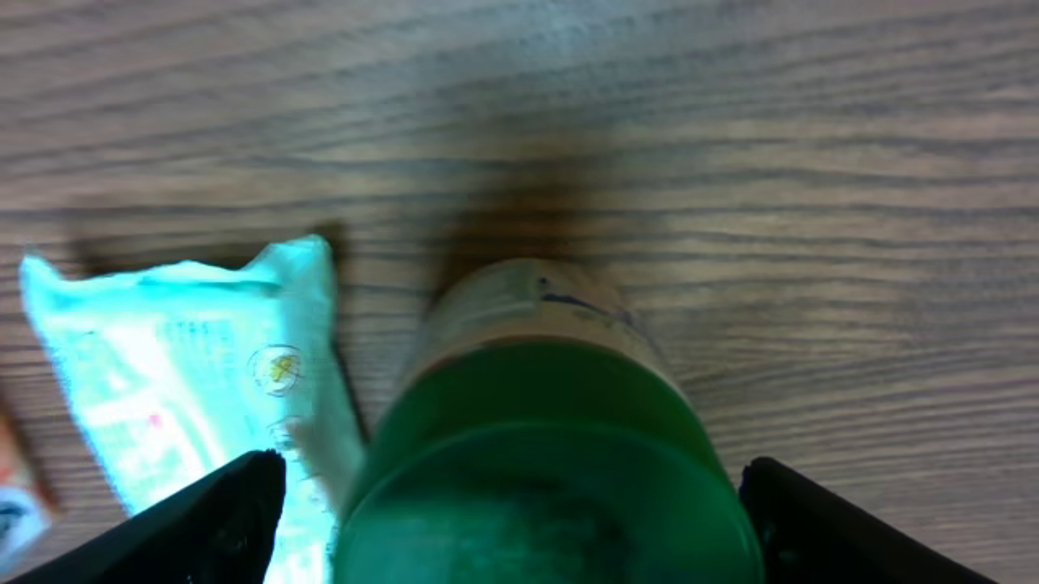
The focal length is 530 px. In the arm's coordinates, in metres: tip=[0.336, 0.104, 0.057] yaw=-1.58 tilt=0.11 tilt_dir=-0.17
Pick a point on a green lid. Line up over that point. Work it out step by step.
Green lid: at (543, 477)
Going straight down, the gripper lands at: (511, 341)
Offset right in the picture ≈ 0.003 m
Offset up in the picture ≈ 0.018 m (as if seen from straight overhead; perspective puts the point's pixel below the landing spot)
Picture right, in the arm's axes = (cos(yaw), sin(yaw)) = (cos(-1.58), sin(-1.58)) = (-0.009, -1.000)
Picture up, in the arm's axes = (-sin(yaw), cos(yaw)) = (1.000, -0.009)
Move = offset right · picture right + offset up · picture up = 0.003 · (-0.009, -1.000) + 0.018 · (1.000, -0.009) = (0.018, -0.003) m
Goal = tip + move = (0.336, 0.104) + (0.018, -0.003) = (0.354, 0.101) m
Length of the move = √(0.018² + (-0.003)²) = 0.018 m
Lined up before moving (within 0.02 m)? 0.018 < 0.02, so yes
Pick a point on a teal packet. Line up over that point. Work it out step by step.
Teal packet: at (189, 341)
Going straight down, the gripper lands at: (511, 341)
Offset right in the picture ≈ -0.079 m
Offset up in the picture ≈ 0.010 m
Picture right, in the arm's axes = (cos(yaw), sin(yaw)) = (cos(-1.58), sin(-1.58)) = (-0.009, -1.000)
Picture up, in the arm's axes = (-sin(yaw), cos(yaw)) = (1.000, -0.009)
Move = offset right · picture right + offset up · picture up = -0.079 · (-0.009, -1.000) + 0.010 · (1.000, -0.009) = (0.011, 0.079) m
Goal = tip + move = (0.336, 0.104) + (0.011, 0.079) = (0.347, 0.183) m
Length of the move = √(0.011² + 0.079²) = 0.080 m
Lined up before moving (within 0.02 m)? 0.080 ≥ 0.02, so no
